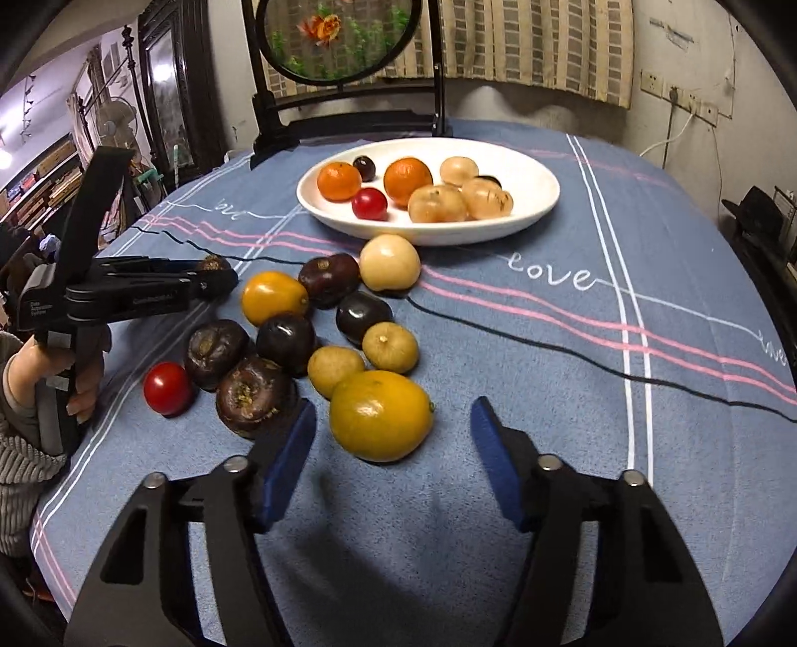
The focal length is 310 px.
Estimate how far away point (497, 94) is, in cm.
78.0
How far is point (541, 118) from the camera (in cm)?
77.8
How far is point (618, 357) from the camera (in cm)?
13.8
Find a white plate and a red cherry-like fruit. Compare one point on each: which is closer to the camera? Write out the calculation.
White plate: pixel (532, 185), depth ≈ 26.2 cm
Red cherry-like fruit: pixel (369, 205), depth ≈ 23.2 cm
Compare the depths: 23.2 < 26.2
Closer to the camera: red cherry-like fruit
